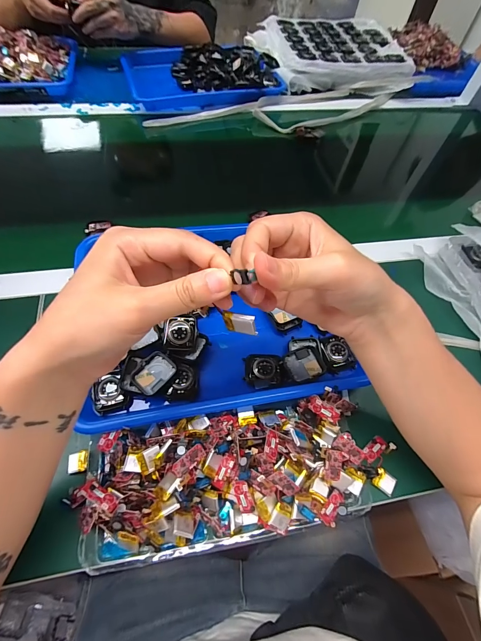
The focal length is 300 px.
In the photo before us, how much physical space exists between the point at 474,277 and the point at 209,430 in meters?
0.396

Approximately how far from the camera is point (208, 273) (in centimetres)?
16.5

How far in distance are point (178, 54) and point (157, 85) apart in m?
0.137

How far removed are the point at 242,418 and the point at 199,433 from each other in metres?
0.048

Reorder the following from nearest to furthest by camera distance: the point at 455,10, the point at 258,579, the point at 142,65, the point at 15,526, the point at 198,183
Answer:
the point at 15,526
the point at 258,579
the point at 142,65
the point at 455,10
the point at 198,183

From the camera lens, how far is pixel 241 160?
2000mm

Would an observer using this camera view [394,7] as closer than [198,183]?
Yes

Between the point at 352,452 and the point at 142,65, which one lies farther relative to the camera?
the point at 142,65

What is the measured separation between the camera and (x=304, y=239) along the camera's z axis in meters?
0.200

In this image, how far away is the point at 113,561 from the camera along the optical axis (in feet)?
0.848

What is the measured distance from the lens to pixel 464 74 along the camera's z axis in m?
0.758

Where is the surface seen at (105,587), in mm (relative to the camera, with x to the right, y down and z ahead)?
(-180, 357, 406)

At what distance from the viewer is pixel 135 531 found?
261mm

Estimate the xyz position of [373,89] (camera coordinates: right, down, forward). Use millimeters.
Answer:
(304, -530, 699)

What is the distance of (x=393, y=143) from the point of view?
4.969 feet

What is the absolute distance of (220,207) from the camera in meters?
2.141

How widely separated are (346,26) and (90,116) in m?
0.675

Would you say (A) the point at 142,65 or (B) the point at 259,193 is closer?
(A) the point at 142,65

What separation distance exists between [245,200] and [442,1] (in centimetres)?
128.7

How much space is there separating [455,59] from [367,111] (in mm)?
328

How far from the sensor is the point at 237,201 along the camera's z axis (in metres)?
2.138

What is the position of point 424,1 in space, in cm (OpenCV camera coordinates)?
(69.6, -120.7, 115.5)

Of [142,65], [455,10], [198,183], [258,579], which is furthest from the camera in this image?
[198,183]
